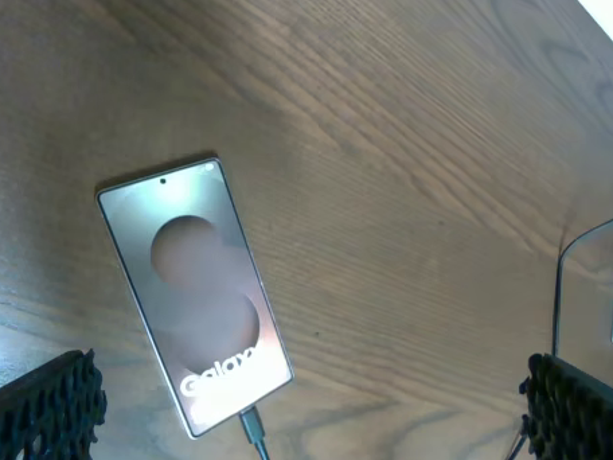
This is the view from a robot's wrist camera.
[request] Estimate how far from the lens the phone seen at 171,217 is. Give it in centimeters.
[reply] 26.7 cm.
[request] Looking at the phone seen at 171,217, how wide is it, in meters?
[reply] 0.078 m.
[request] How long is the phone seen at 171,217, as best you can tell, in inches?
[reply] 6.3 in.
